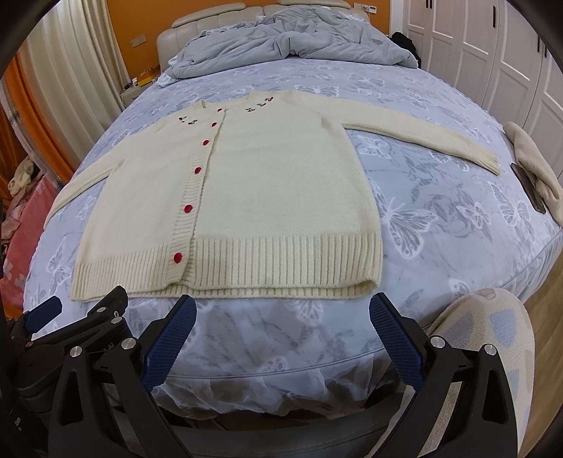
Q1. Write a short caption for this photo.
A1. Cream cardigan laid out on a bed

Q2. What's the range from the camera to the point at 225,247?
A2. 242 millimeters

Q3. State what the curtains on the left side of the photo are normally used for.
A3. They are used to cover a window and block light.

Q4. Which is nearer to the camera, would you say: the point at 235,89 or the bedsheet @ 457,229?
A4. the bedsheet @ 457,229

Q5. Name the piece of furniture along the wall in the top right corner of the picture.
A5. A white wardrobe

